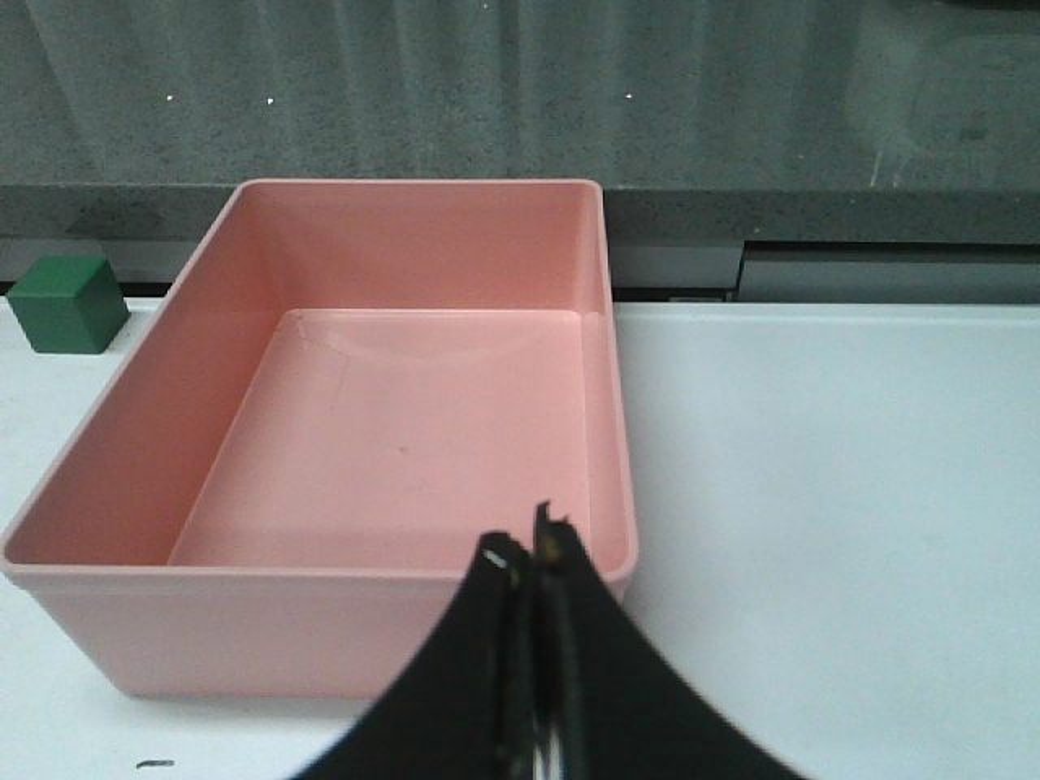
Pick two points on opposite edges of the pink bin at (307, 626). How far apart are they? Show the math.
Actual size ≈ 23.6 cm
Opposite edges: (72, 438), (626, 441)
Size in the image = sqrt((626 - 72)^2 + (441 - 438)^2) = 554 px
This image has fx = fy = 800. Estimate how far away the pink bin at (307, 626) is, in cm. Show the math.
Distance = focal length * actual size / size in the image = 800 * 23.6 / 554 = 34.1 cm
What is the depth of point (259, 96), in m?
0.663
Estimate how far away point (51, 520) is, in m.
0.326
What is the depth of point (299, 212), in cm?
53.7
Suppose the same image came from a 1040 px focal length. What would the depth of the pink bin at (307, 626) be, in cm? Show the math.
Distance = focal length * actual size / size in the image = 1040 * 23.6 / 554 = 44.3 cm
